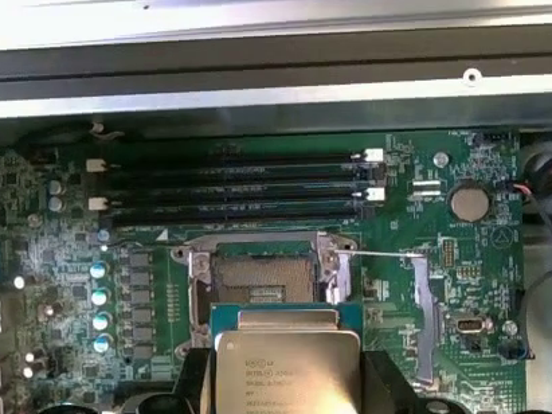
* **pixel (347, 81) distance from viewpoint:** 14.4 centimetres
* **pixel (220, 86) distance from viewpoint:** 14.3 centimetres
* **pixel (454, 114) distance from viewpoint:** 26.0 centimetres
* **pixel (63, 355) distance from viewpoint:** 29.4 centimetres
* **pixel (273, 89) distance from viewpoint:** 14.4 centimetres
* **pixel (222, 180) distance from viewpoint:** 29.1 centimetres
